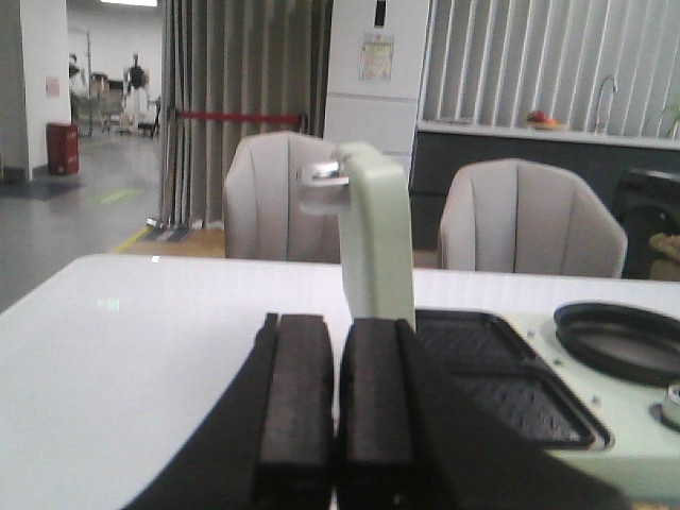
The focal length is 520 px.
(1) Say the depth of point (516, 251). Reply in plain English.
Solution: The camera is 1.433 metres from point (516, 251).
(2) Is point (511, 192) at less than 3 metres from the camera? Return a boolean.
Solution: True
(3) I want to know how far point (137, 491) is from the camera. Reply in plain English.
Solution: Depth: 0.378 metres.
